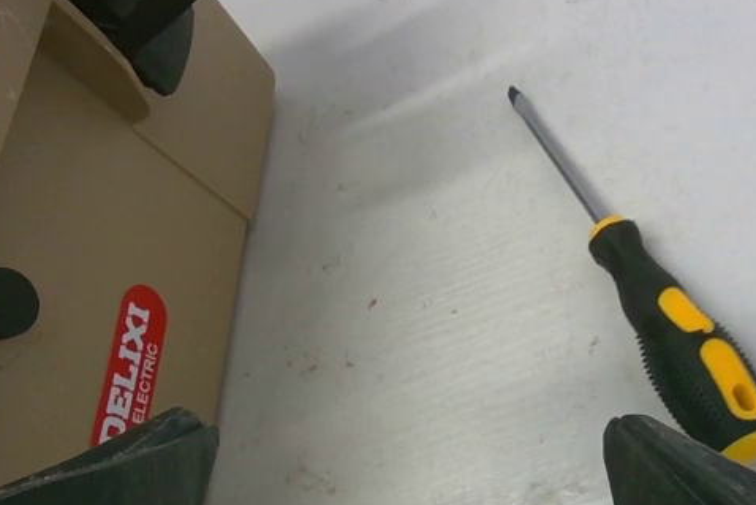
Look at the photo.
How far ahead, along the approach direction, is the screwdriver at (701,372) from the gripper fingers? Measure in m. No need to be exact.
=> around 0.05 m
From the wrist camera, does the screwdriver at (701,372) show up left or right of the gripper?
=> right
